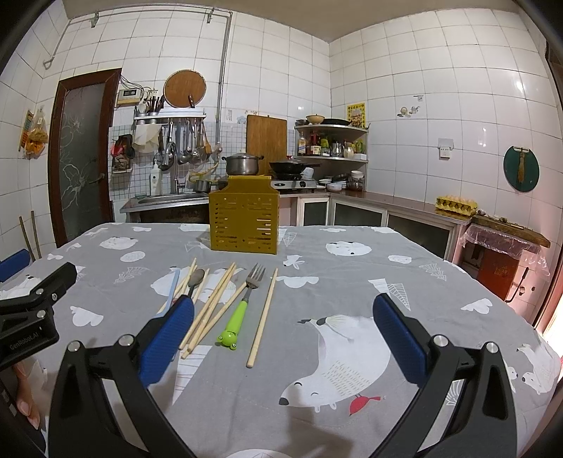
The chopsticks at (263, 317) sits 10.0 inches from the camera.
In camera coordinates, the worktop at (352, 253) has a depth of 18.6 inches.
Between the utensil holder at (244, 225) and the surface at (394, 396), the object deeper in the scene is the utensil holder at (244, 225).
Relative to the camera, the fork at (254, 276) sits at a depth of 14.2 inches.
